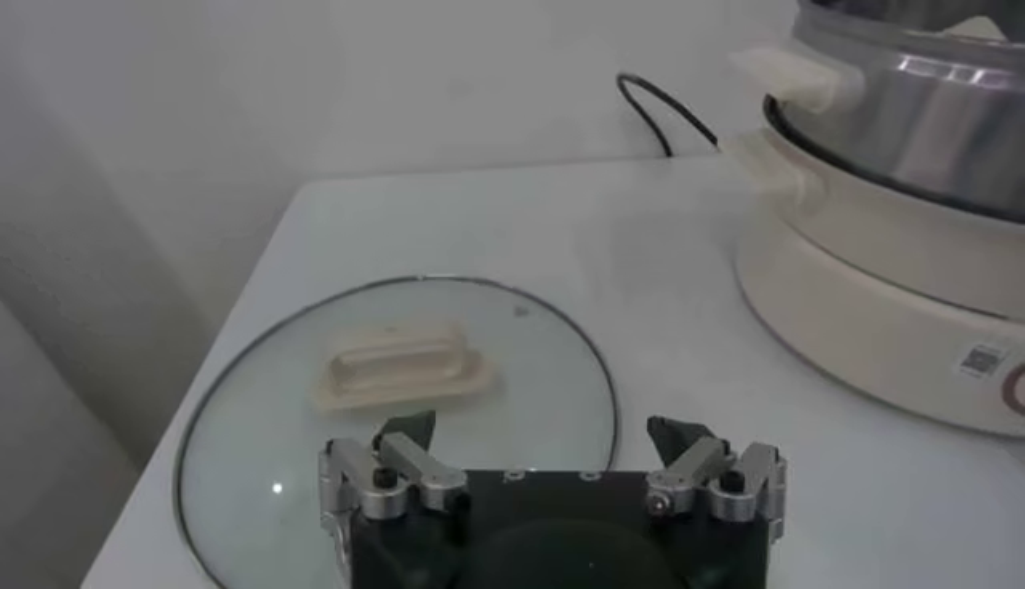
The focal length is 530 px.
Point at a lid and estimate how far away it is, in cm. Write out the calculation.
Location: (538, 421)
Edge pixels: (176, 509), (583, 333)
Size in the image = sqrt((583 - 176)^2 + (509 - 333)^2) = 443 px
Real size ≈ 28.7 cm
Depth = focal length * real size / size in the image = 530 * 28.7 / 443 = 34.3 cm
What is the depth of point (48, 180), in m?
0.61
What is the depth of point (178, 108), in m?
0.58
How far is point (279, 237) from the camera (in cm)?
54.2
